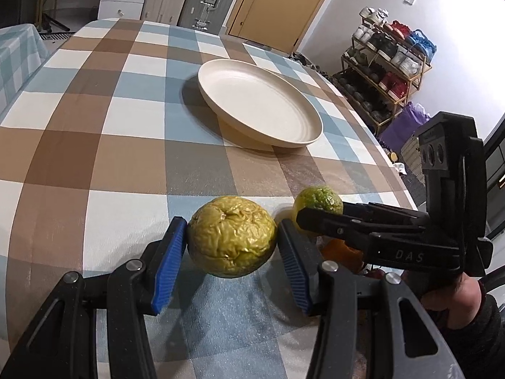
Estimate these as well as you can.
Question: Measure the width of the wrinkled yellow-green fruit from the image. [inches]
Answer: About 1.8 inches

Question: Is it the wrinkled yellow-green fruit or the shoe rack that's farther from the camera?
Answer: The shoe rack

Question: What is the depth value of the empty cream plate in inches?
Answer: About 12.9 inches

